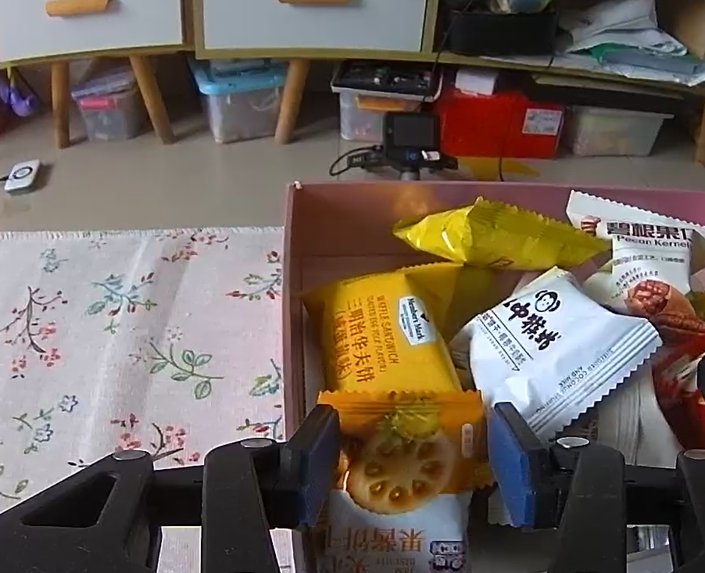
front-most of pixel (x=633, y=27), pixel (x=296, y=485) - Pixel (x=296, y=485)
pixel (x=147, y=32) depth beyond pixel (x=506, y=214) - 647 mm
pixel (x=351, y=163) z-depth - 925 mm
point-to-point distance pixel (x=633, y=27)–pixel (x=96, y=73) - 1003 mm
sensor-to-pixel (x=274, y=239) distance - 320 mm
